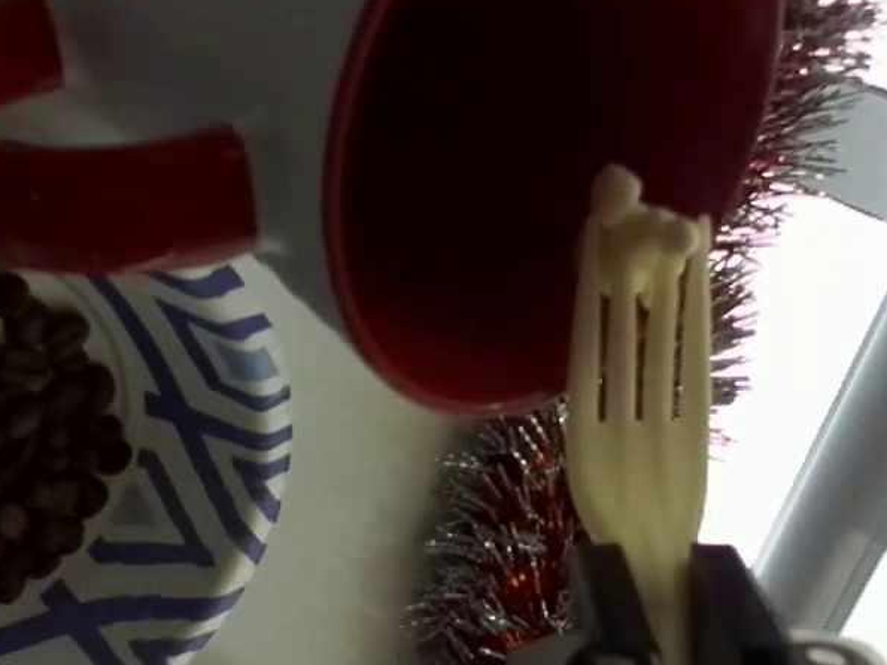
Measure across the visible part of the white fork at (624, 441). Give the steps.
True span ≈ 2.2 cm
Opposite edges: (565, 439), (708, 446)
Span in pixels = √((708 - 565)² + (446 - 439)²) = 143 px
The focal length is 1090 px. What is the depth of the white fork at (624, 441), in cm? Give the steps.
Depth = focal length · true span / span in pixels = 1090 · 2.2 / 143 = 16.8 cm
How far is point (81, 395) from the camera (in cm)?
24.2
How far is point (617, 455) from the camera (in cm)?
16.6
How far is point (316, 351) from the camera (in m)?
0.29
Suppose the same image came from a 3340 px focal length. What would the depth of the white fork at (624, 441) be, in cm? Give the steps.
Depth = focal length · true span / span in pixels = 3340 · 2.2 / 143 = 51.4 cm
